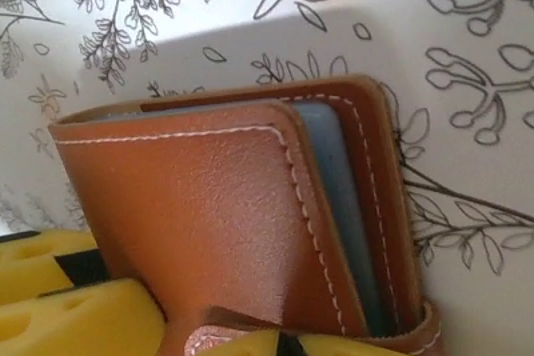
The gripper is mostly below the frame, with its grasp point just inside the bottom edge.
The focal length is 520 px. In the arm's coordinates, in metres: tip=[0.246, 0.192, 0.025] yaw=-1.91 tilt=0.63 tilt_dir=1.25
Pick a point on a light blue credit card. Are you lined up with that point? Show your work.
Light blue credit card: at (331, 192)
Where the gripper would land if lowered straight down: (298, 352)
Error right in the image: about 0.003 m
Error up in the image: about 0.032 m
Image right, in the arm's axes = (cos(yaw), sin(yaw)) = (cos(-1.91), sin(-1.91)) = (-0.333, -0.943)
Image up, in the arm's axes = (-sin(yaw), cos(yaw)) = (0.943, -0.333)
Move = error right * image right + error up * image up = 0.003 * (-0.333, -0.943) + 0.032 * (0.943, -0.333) = (0.029, -0.013) m
Target = tip + move = (0.246, 0.192) + (0.029, -0.013) = (0.275, 0.179) m
Distance to move = sqrt(0.029^2 + (-0.013)^2) = 0.032 m
Lined up (within 0.02 m)? 0.032 >= 0.02, so no
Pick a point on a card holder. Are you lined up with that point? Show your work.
Card holder: at (202, 222)
Where the gripper would land if lowered straight down: (298, 352)
Error right in the image: about -0.021 m
Error up in the image: about 0.020 m
Image right, in the arm's axes = (cos(yaw), sin(yaw)) = (cos(-1.91), sin(-1.91)) = (-0.333, -0.943)
Image up, in the arm's axes = (-sin(yaw), cos(yaw)) = (0.943, -0.333)
Move = error right * image right + error up * image up = -0.021 * (-0.333, -0.943) + 0.020 * (0.943, -0.333) = (0.026, 0.013) m
Target = tip + move = (0.246, 0.192) + (0.026, 0.013) = (0.272, 0.205) m
Distance to move = sqrt(0.026^2 + 0.013^2) = 0.029 m
Lined up (within 0.02 m)? 0.029 >= 0.02, so no
